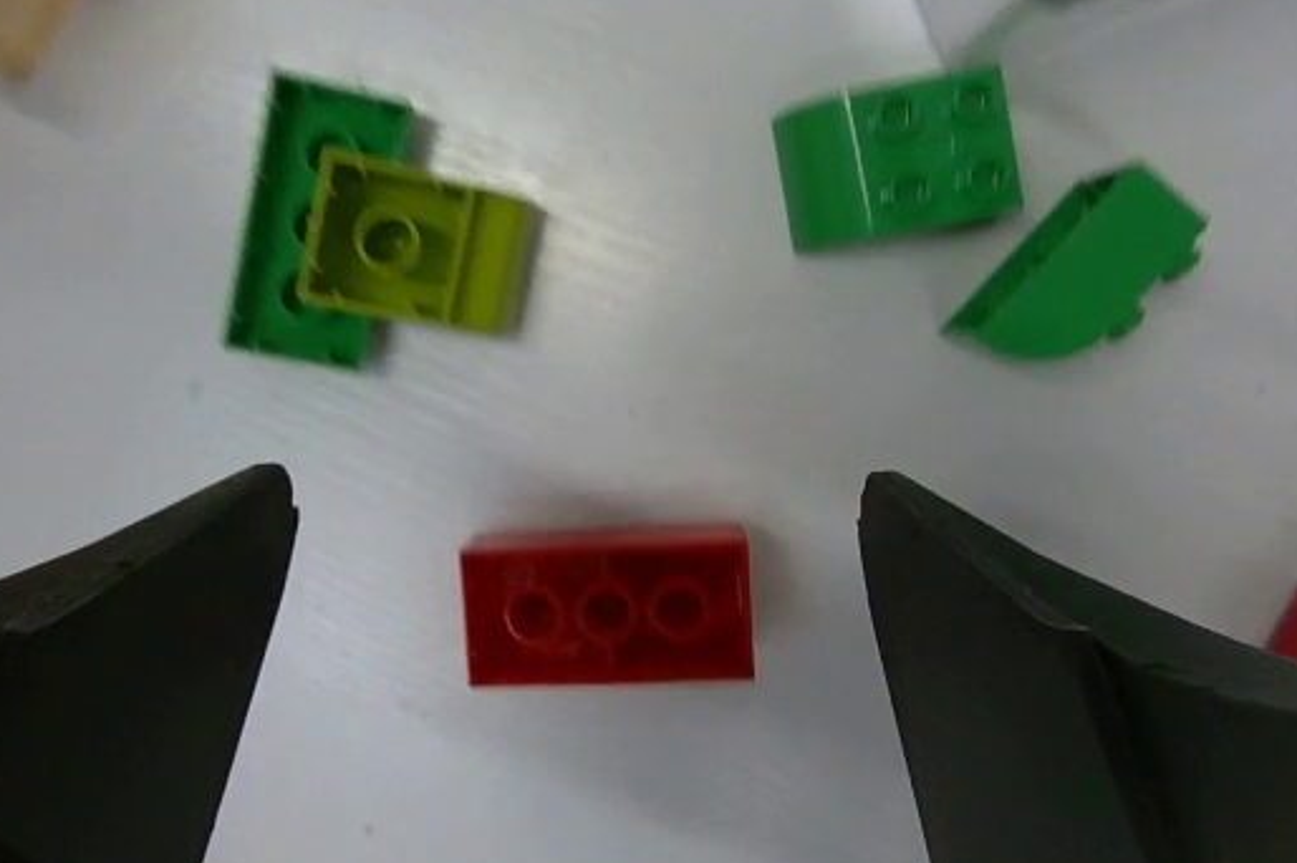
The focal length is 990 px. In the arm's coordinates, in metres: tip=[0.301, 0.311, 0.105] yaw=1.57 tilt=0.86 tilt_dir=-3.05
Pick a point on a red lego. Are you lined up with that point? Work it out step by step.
Red lego: pixel (629, 606)
Where the gripper would land, going straight down: (631, 439)
Error right in the image ≈ 0.002 m
Error up in the image ≈ -0.035 m
Image right, in the arm's axes = (cos(yaw), sin(yaw)) = (cos(1.57), sin(1.57)) = (0.001, 1.000)
Image up, in the arm's axes = (-sin(yaw), cos(yaw)) = (-1.000, 0.001)
Move = error right × image right + error up × image up = 0.002 × (0.001, 1.000) + (-0.035) × (-1.000, 0.001) = (0.035, 0.002) m
Goal = tip + move = (0.301, 0.311) + (0.035, 0.002) = (0.336, 0.313) m
Length of the move = √(0.035² + 0.002²) = 0.035 m
Lined up (within 0.02 m)? 0.035 ≥ 0.02, so no
